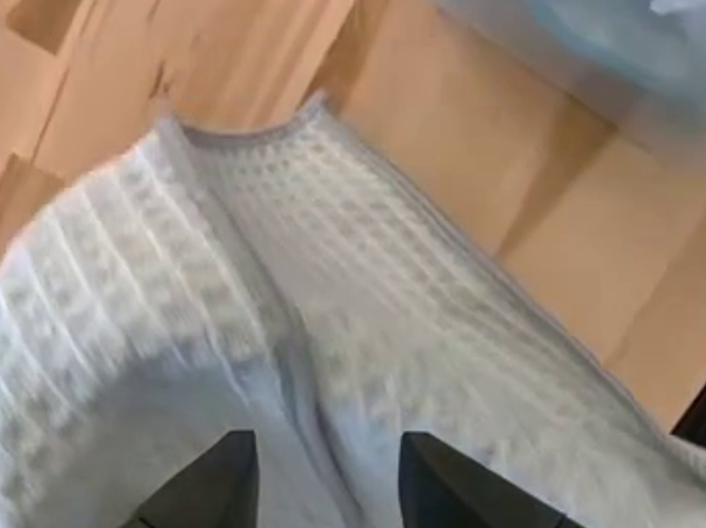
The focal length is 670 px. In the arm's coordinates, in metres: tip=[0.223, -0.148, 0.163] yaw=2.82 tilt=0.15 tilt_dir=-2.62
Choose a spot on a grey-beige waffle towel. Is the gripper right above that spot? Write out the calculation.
Grey-beige waffle towel: pixel (228, 302)
Where the gripper would land: (259, 295)
Gap right in the picture ~ -0.017 m
Gap up in the picture ~ 0.022 m
Picture right, in the arm's axes = (cos(yaw), sin(yaw)) = (cos(2.82), sin(2.82)) = (-0.949, 0.316)
Picture up, in the arm's axes = (-sin(yaw), cos(yaw)) = (-0.316, -0.949)
Move = gap right * picture right + gap up * picture up = -0.017 * (-0.949, 0.316) + 0.022 * (-0.316, -0.949) = (0.009, -0.026) m
New position = tip + move = (0.223, -0.148) + (0.009, -0.026) = (0.232, -0.174) m
Distance to move = sqrt(0.009**2 + (-0.026)**2) = 0.028 m
Lined up (within 0.02 m)? 0.028 >= 0.02, so no
